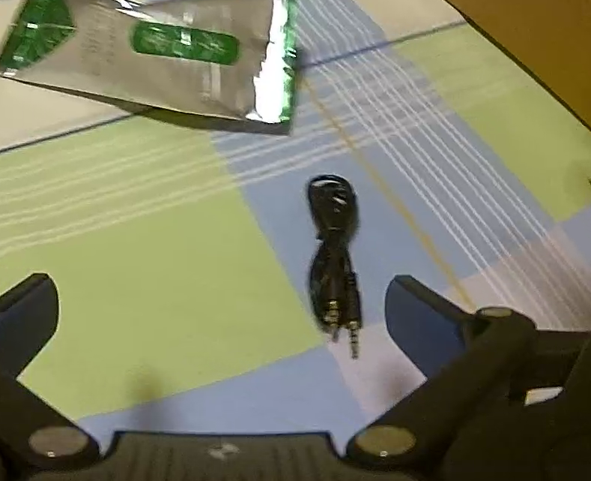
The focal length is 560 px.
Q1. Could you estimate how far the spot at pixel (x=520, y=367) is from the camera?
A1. It's roughly 0.09 meters from the lens.

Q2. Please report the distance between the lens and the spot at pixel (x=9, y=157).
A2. Around 0.29 meters.

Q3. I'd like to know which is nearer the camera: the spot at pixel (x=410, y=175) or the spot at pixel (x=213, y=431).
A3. The spot at pixel (x=213, y=431), it seems.

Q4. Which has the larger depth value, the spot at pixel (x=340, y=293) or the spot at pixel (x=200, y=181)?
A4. The spot at pixel (x=200, y=181) sits farther back.

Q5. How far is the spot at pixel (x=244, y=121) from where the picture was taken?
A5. 0.32 meters, roughly.

